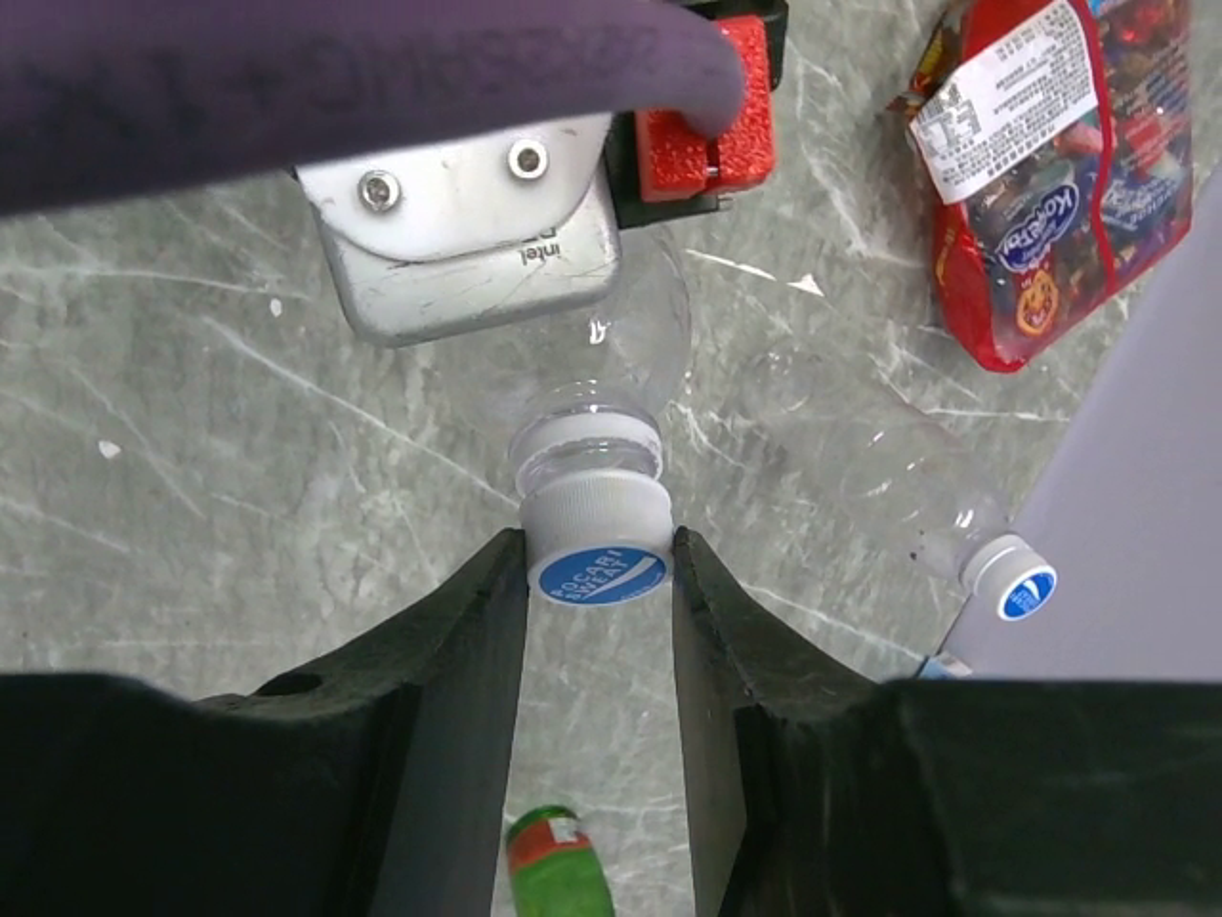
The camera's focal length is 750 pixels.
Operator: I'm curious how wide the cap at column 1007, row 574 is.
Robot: 3.4 cm
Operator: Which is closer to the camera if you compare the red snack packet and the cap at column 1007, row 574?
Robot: The cap
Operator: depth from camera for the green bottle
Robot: 52.7 cm
